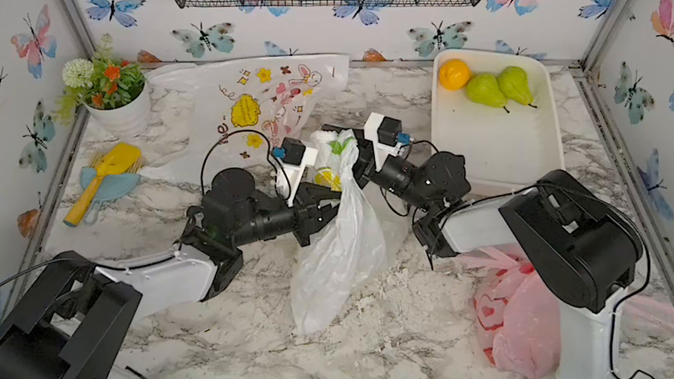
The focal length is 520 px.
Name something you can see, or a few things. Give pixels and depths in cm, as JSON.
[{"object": "potted flower plant", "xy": [114, 93], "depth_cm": 101.1}]
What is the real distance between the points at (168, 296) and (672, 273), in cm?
90.0
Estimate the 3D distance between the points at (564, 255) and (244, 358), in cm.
53.4
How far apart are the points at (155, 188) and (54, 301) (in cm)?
56.4
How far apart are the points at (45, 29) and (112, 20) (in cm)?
14.4
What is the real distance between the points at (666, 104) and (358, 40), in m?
0.635
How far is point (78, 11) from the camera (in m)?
1.138
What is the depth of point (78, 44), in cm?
117.5
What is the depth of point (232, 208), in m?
0.668
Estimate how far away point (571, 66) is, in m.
1.256
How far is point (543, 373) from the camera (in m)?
0.721
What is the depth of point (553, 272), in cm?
54.2
